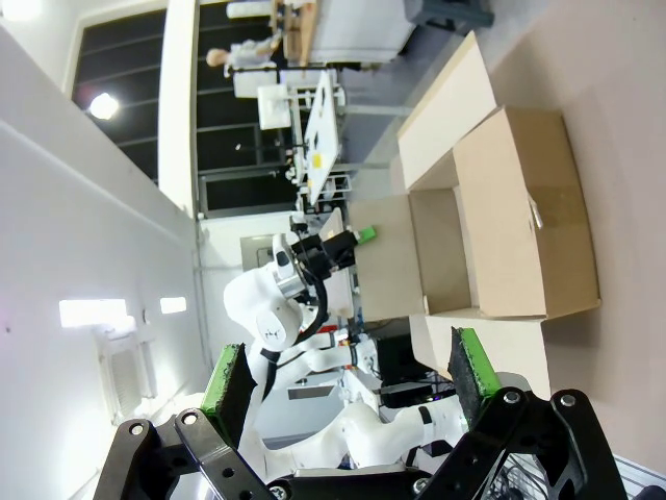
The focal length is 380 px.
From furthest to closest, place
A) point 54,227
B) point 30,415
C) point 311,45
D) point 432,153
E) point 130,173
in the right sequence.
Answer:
point 130,173, point 311,45, point 54,227, point 30,415, point 432,153

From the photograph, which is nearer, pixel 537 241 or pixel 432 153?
pixel 537 241

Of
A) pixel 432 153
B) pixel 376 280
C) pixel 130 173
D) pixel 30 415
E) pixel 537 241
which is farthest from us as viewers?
pixel 130 173

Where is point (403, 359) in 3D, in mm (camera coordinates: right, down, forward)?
(380, 549, 2008)

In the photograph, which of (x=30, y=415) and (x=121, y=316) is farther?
(x=121, y=316)

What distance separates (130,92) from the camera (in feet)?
14.109

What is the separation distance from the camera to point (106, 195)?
2.458 meters

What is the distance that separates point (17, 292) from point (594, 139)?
6.816 ft

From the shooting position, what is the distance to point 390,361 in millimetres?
1976

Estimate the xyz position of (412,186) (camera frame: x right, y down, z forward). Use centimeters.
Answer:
(14.8, -13.7, 69.7)

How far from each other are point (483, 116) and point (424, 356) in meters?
0.723

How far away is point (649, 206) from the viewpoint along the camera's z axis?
29.6cm

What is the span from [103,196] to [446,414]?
264.0cm

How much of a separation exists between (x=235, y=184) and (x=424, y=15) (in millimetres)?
4050

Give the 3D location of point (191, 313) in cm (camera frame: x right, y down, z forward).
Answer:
(-178.0, 66.7, 449.5)

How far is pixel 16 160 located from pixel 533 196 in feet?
6.849

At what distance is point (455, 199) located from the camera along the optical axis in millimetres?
736

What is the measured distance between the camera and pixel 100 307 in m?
2.228

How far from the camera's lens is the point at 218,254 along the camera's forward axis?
200.28 inches

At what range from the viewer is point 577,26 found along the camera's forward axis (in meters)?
0.336

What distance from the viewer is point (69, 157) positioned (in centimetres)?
190.2

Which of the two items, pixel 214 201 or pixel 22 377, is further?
pixel 214 201

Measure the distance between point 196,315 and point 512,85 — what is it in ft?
15.462
